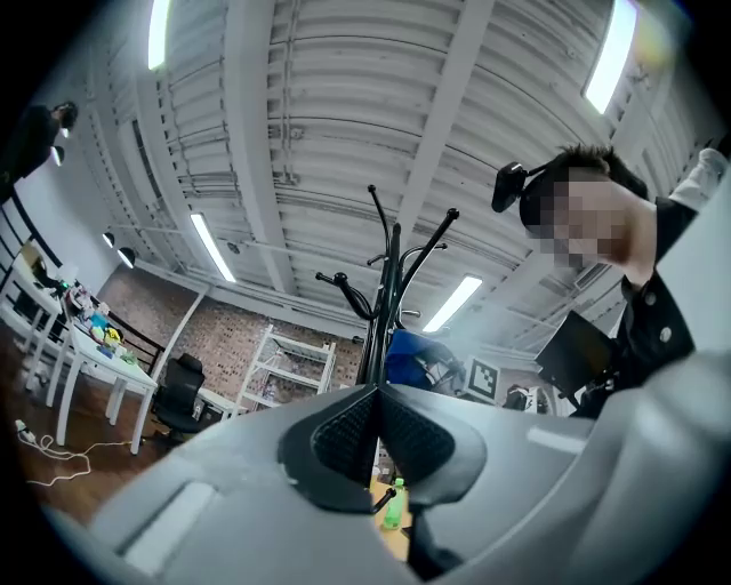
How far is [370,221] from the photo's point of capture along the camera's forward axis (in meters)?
1.86

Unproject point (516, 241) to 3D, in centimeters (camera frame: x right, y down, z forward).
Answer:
(168.8, -66.6, 161.8)

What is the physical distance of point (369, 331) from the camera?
1.047ft

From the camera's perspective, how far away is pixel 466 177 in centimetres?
128.3

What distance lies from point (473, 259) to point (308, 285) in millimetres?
2709

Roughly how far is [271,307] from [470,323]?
12.303 feet

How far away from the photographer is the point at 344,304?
3347mm

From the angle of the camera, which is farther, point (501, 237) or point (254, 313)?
point (254, 313)

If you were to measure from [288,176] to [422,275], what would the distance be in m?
2.10

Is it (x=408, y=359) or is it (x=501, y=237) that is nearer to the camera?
(x=408, y=359)

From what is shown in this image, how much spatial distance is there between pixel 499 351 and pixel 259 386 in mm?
4429

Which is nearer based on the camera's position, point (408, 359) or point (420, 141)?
point (408, 359)

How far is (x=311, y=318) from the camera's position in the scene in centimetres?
314.2

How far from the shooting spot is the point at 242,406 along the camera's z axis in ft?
6.68

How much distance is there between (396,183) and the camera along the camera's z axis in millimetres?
1480

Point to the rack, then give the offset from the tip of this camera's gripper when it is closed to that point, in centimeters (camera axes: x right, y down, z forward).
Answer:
(387,298), offset (2.1, -5.2, 23.1)

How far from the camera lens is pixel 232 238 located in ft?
7.56

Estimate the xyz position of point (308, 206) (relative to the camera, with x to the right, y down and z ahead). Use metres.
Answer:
(-0.756, -1.086, 1.815)
